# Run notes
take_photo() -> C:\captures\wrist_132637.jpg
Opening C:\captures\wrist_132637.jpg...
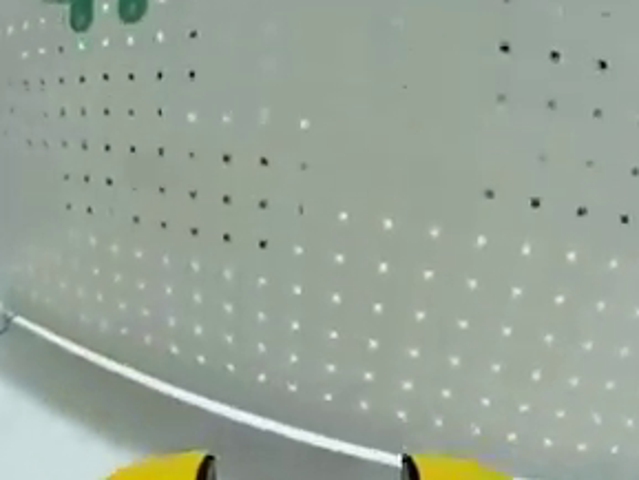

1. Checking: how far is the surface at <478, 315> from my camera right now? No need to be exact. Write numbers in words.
Twenty-five centimetres.
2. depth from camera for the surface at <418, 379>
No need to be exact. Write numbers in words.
Twenty-eight centimetres.
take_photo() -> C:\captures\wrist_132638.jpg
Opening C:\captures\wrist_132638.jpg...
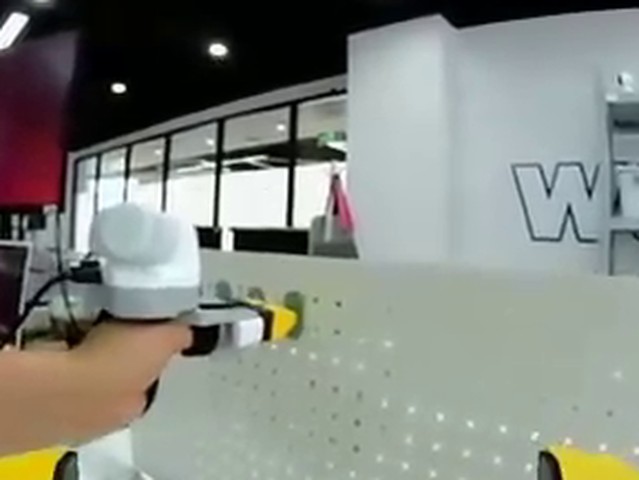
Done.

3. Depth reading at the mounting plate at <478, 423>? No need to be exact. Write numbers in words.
Thirty-one centimetres.
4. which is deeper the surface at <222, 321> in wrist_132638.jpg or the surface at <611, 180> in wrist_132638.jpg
The surface at <611, 180> in wrist_132638.jpg.
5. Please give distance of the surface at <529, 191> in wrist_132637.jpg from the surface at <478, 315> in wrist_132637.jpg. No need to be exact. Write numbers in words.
Eight centimetres.
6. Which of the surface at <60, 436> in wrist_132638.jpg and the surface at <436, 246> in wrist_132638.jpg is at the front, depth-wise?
The surface at <60, 436> in wrist_132638.jpg.
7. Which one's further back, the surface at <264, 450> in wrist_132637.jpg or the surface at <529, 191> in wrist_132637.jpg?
The surface at <264, 450> in wrist_132637.jpg.
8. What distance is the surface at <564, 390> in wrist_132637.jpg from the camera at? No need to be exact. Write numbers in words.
Twenty-five centimetres.
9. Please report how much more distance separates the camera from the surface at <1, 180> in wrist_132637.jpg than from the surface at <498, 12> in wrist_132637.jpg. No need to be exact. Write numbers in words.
Seventeen centimetres.
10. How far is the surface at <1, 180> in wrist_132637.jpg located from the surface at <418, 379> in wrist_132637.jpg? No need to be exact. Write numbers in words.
Forty-one centimetres.
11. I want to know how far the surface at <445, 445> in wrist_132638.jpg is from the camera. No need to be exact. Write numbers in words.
Thirty-three centimetres.
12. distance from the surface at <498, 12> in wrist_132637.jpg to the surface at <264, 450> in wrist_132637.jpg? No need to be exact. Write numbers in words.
Thirty-two centimetres.
